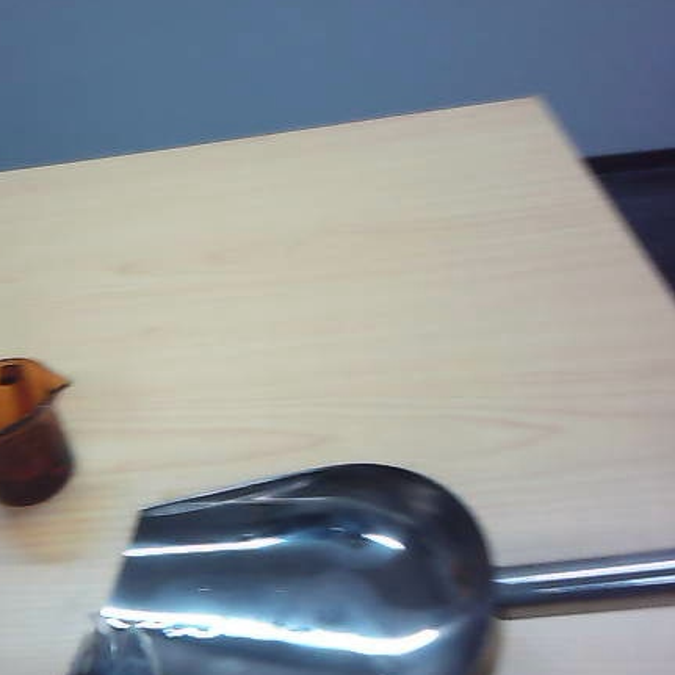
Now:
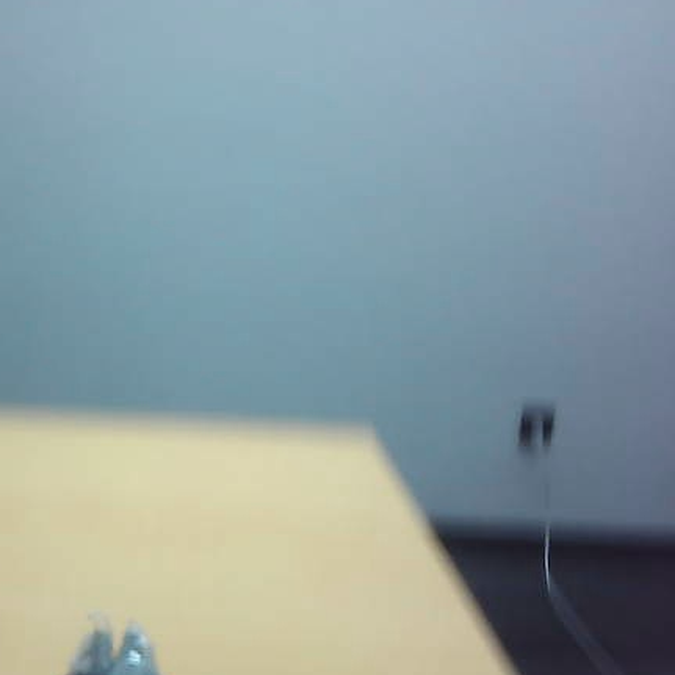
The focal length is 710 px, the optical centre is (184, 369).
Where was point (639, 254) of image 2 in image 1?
out of view
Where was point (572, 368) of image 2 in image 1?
out of view
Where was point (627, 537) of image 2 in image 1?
out of view
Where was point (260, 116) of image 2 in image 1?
out of view
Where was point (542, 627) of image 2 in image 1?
out of view
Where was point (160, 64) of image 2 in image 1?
out of view
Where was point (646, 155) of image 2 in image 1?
out of view
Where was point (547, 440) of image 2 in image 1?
out of view
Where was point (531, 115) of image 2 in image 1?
out of view
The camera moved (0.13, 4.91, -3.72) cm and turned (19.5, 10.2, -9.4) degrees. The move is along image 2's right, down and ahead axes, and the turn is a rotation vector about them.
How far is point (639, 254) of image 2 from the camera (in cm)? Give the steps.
Match in image 1: out of view, so can't triangulate
Estimated depth ≈ 151.6 cm
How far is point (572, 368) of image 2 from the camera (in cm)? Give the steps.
Match in image 1: out of view, so can't triangulate
Estimated depth ≈ 163.4 cm
